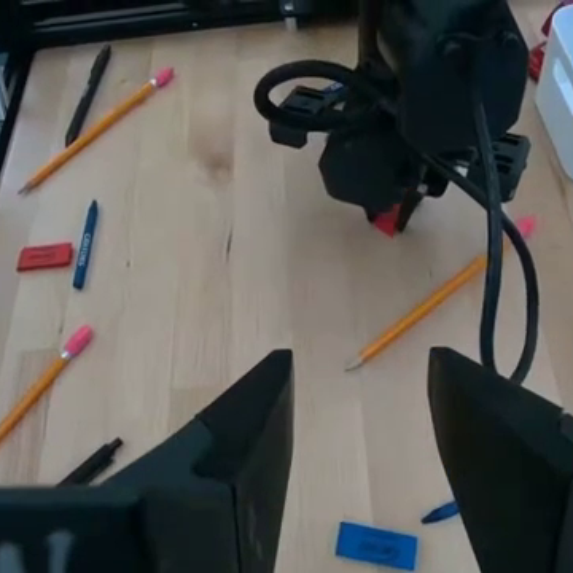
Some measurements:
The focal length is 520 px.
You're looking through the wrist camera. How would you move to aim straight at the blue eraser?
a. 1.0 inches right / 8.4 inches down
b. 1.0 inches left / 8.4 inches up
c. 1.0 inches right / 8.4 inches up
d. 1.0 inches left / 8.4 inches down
a
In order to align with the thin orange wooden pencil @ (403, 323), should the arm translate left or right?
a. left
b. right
b
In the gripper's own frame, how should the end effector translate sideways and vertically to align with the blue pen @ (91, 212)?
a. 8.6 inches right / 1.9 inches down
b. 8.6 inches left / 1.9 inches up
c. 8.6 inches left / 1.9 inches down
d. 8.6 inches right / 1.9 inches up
c
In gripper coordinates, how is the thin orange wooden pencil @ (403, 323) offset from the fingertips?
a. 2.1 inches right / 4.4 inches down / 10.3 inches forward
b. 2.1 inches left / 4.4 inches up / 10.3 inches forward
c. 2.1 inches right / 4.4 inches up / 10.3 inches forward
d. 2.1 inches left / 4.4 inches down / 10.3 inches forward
a
